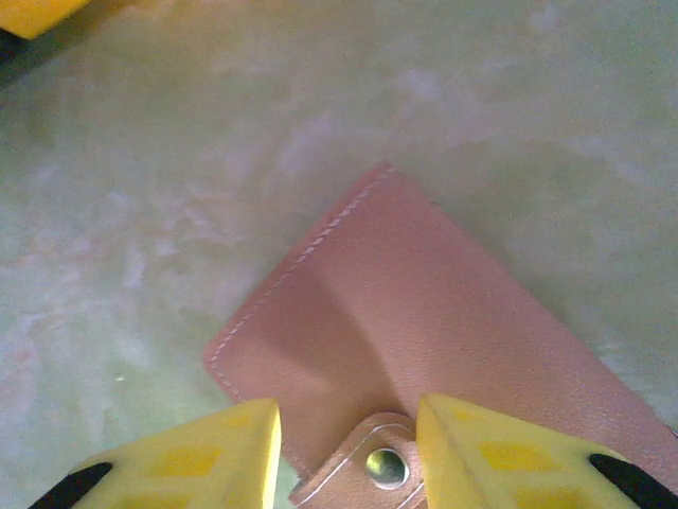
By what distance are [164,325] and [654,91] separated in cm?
15.1

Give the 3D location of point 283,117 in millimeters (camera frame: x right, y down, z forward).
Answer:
(-17, -40, 121)

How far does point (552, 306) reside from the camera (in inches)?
4.02

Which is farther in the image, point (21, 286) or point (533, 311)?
point (21, 286)

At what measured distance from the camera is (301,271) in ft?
0.342

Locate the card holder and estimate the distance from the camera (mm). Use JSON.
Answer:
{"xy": [424, 308], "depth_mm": 95}

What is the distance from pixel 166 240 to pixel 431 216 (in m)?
0.087

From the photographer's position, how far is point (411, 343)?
0.316ft

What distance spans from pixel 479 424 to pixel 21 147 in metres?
0.179

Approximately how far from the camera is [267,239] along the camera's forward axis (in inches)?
4.89

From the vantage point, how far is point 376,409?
0.328 feet

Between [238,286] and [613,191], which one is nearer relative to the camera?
[613,191]

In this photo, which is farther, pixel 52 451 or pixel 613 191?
pixel 52 451

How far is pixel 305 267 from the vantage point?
104 millimetres

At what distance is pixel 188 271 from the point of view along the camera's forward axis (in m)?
0.133

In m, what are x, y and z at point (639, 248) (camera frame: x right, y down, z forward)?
(0.070, -0.002, 0.096)

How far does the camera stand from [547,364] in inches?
3.86

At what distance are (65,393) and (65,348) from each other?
0.017 m

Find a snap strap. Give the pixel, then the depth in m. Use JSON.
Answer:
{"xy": [387, 467], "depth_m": 0.097}
